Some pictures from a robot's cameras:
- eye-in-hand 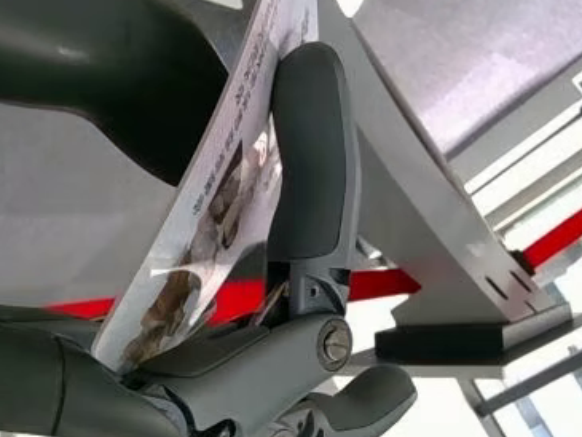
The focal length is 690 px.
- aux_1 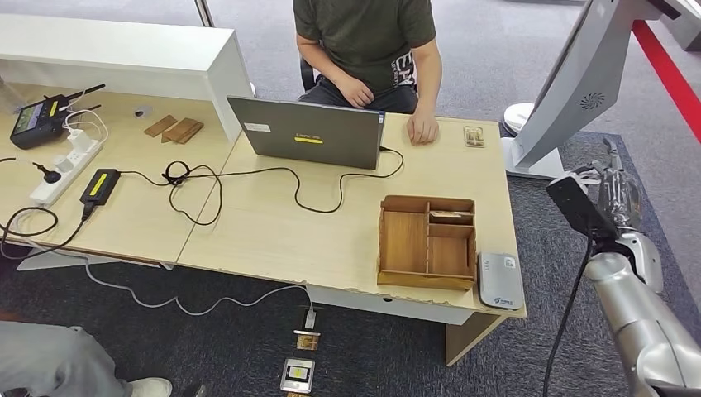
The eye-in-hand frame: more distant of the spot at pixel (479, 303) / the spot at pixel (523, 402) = the spot at pixel (523, 402)
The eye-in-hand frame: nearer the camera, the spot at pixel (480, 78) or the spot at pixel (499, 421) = the spot at pixel (480, 78)
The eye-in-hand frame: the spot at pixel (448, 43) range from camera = 2.31 m
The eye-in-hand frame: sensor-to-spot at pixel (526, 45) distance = 2.62 m
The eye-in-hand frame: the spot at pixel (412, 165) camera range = 1.22 m
